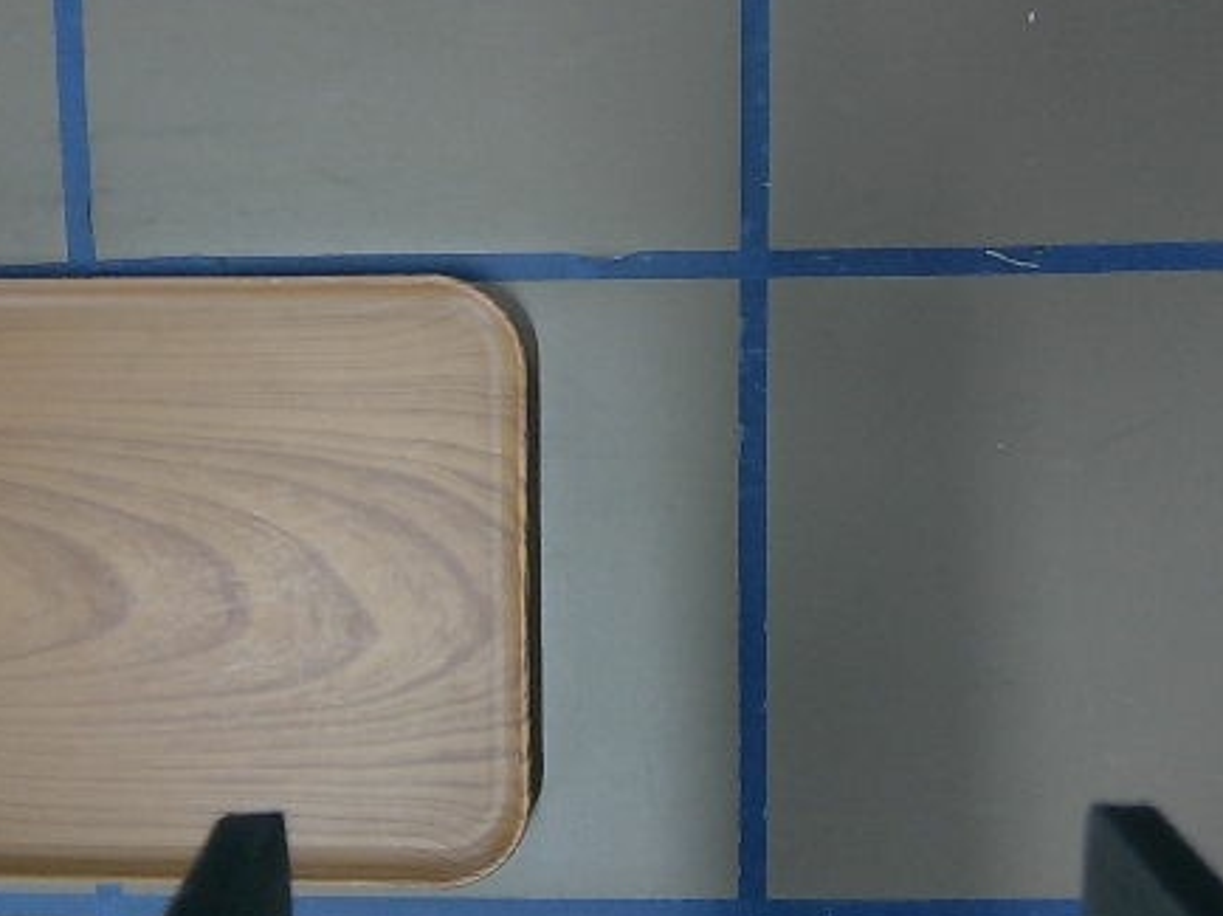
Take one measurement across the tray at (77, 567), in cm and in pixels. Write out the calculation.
Real span ≈ 22.5 cm
Opposite edges: (107, 280), (107, 875)
Span in the image = 875 - 280 = 595 px
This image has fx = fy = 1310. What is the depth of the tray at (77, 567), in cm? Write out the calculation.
Distance = focal length * real span / span in the image = 1310 * 22.5 / 595 = 49.5 cm
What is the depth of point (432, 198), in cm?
47.0
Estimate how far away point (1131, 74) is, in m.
0.457
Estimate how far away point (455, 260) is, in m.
0.472
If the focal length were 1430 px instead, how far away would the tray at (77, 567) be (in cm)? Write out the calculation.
Distance = focal length * real span / span in the image = 1430 * 22.5 / 595 = 54.1 cm
